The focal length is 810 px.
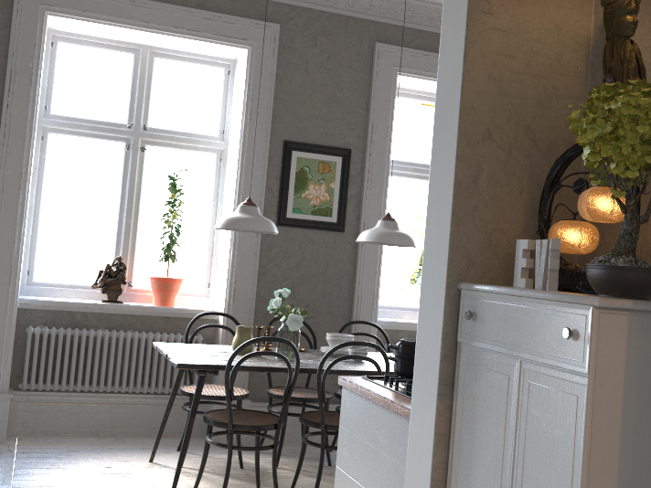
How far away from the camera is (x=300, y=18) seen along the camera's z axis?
229 inches

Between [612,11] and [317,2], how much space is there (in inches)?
145

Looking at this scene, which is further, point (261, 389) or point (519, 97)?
point (261, 389)

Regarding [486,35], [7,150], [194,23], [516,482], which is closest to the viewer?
[516,482]

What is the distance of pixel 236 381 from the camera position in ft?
18.6

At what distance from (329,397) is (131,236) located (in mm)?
1842

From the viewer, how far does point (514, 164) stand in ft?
8.28

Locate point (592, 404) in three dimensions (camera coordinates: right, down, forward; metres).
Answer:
(0.60, 0.36, 1.85)

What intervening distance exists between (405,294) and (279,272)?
4895 millimetres

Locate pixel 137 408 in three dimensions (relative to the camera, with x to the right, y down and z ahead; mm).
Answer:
(-1304, 1144, 5662)

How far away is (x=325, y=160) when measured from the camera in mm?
5886

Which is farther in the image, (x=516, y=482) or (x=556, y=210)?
(x=556, y=210)

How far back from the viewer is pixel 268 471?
5.04 metres

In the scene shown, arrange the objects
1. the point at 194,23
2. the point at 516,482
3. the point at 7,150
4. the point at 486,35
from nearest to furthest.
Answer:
the point at 516,482
the point at 486,35
the point at 7,150
the point at 194,23

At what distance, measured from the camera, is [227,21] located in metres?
5.62

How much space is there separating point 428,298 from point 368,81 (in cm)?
371

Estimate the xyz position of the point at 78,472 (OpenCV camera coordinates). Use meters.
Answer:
(-1.41, 1.30, 4.66)

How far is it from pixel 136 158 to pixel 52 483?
2372 millimetres

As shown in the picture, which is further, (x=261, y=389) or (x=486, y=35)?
(x=261, y=389)

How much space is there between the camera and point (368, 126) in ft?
19.6

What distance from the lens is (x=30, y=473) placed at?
455cm

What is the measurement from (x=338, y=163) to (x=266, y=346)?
62.4 inches

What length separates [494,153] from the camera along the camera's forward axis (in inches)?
98.4
